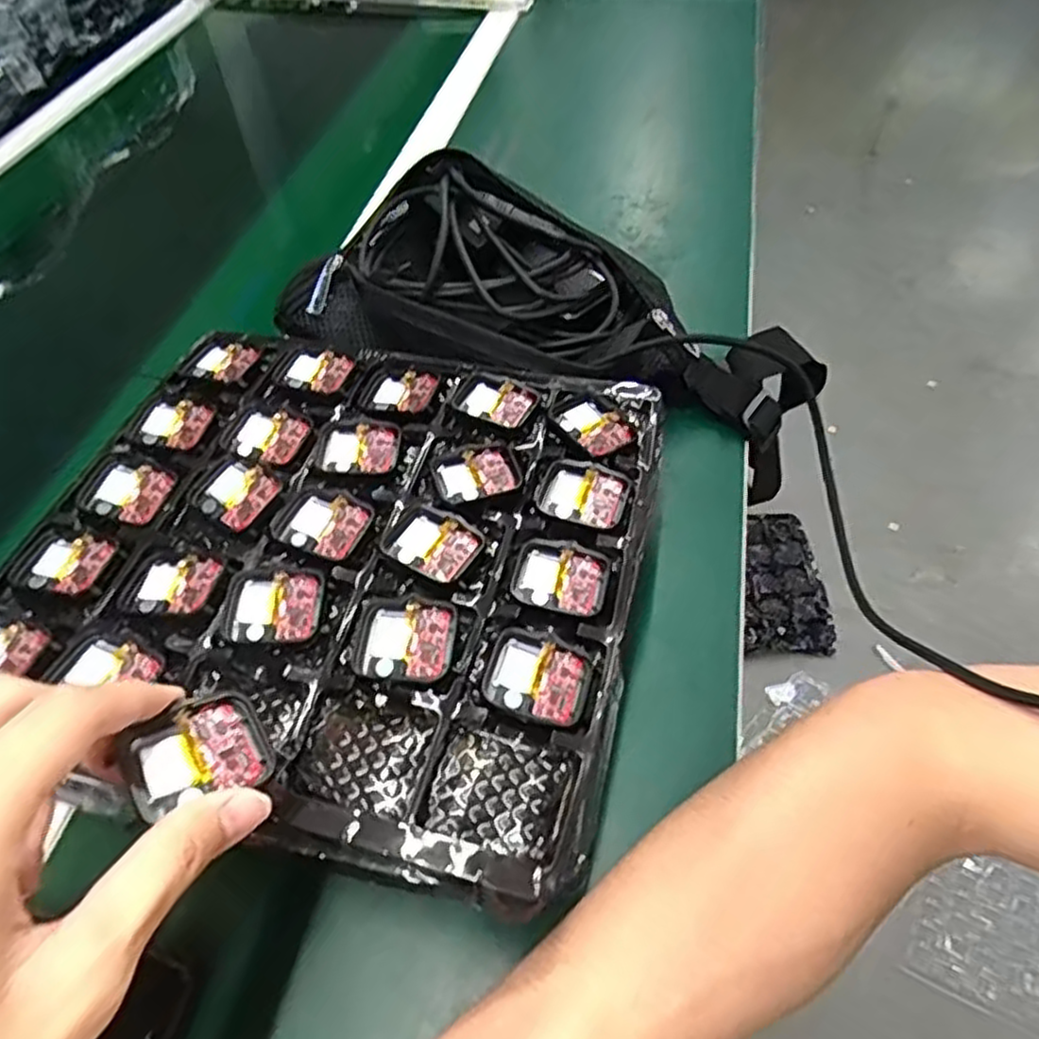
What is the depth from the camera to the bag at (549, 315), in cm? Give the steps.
Edges: (280, 293), (780, 474)
True size across the view ≈ 35.1 cm
Apparent size = √((780 − 280)² + (474 − 293)²) = 532 px
Focal length ≈ 740 px
Distance from the camera = focal length × true size / apparent size = 740 × 35.1 / 532 = 48.8 cm
